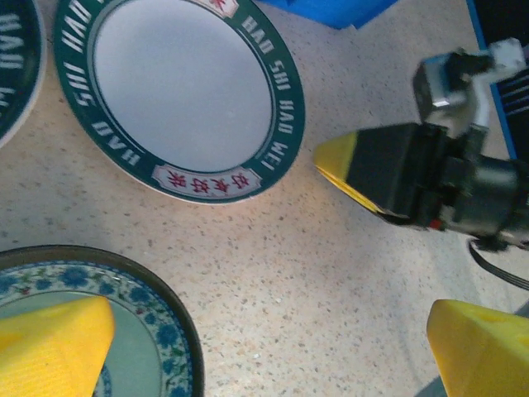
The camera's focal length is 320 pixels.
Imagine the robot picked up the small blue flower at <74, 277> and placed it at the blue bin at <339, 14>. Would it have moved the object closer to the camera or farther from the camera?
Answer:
farther
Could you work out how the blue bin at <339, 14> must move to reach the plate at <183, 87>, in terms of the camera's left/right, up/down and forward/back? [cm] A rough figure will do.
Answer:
13 left, then 11 down, then 10 back
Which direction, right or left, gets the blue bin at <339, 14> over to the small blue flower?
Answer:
left
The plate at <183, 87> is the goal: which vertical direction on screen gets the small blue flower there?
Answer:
up
